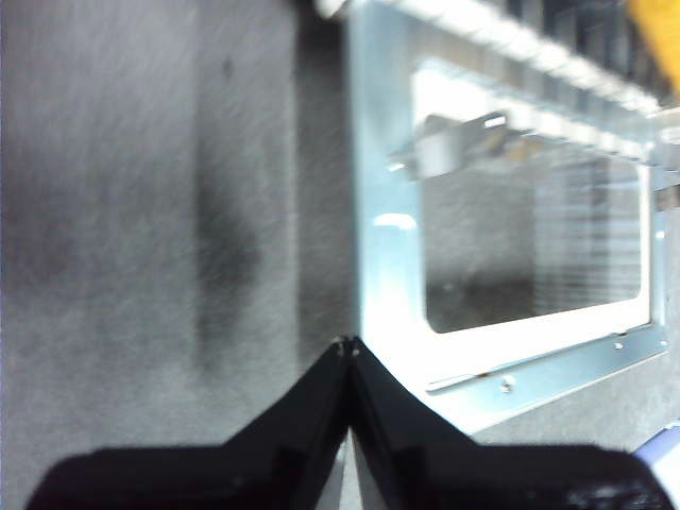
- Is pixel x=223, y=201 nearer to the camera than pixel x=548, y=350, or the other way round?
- Pixel x=223, y=201
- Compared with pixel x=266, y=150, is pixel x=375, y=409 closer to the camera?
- Yes
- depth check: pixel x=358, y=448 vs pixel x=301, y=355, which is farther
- Pixel x=301, y=355
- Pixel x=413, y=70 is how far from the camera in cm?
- 18.9 cm
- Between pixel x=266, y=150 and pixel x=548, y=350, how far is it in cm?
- 17.1 cm
